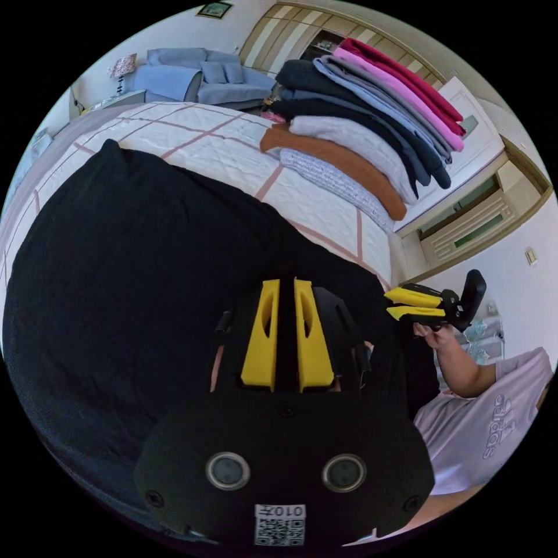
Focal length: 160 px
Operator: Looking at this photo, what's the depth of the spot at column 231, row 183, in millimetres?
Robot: 223
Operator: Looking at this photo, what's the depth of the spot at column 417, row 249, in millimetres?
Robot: 2295
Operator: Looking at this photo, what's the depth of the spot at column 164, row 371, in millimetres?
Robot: 112
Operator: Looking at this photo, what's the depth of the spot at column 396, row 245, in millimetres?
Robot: 1852
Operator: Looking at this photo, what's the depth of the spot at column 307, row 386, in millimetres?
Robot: 60
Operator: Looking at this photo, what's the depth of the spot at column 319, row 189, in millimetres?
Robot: 313
